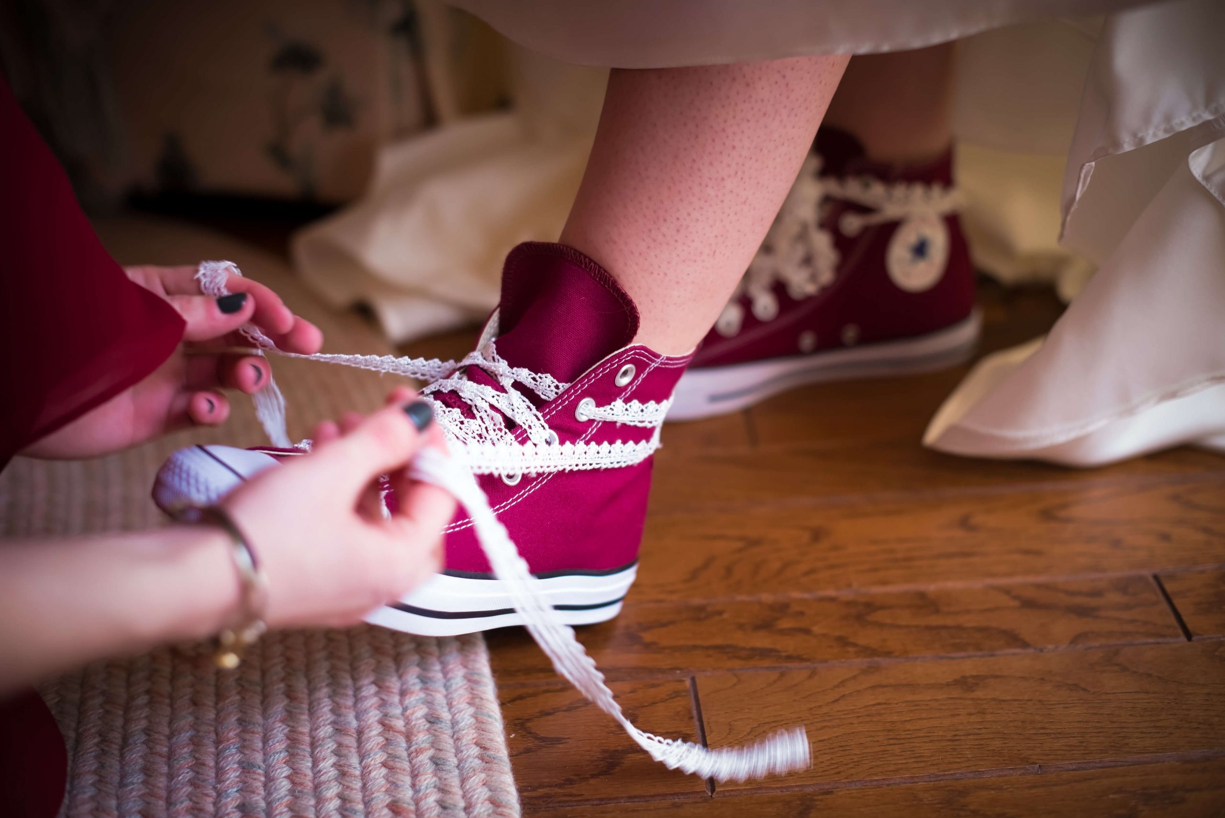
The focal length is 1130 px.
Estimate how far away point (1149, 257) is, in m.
0.618
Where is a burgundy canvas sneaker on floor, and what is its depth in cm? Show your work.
Pixel: (522, 450)
Edge pixels: (165, 509), (687, 358)
Apparent size = sqrt((687 - 165)^2 + (509 - 358)^2) = 543 px
Physical size ≈ 27.0 cm
Distance from the camera = focal length * physical size / apparent size = 1130 * 27.0 / 543 = 56.2 cm
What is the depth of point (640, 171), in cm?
54.6
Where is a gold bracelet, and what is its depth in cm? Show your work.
Pixel: (249, 595)
Edge pixels: (228, 514), (241, 661)
Apparent size = sqrt((241 - 228)^2 + (661 - 514)^2) = 148 px
Physical size ≈ 5.3 cm
Distance from the camera = focal length * physical size / apparent size = 1130 * 5.3 / 148 = 40.5 cm
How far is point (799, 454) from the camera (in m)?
0.759
